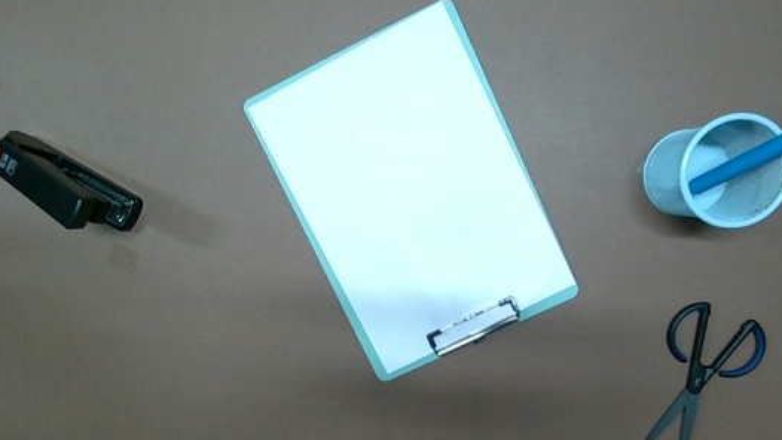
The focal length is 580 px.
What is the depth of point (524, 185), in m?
0.56
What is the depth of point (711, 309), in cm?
56.7
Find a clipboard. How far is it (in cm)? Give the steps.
Location: (387, 141)
Opposite edges: (345, 50), (486, 333)
Size in the image = √((486 - 345)² + (333 - 50)²) = 316 px
Real size ≈ 30.5 cm
Distance from the camera = focal length · real size / size in the image = 580 · 30.5 / 316 = 56.0 cm
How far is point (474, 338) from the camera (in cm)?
57.6
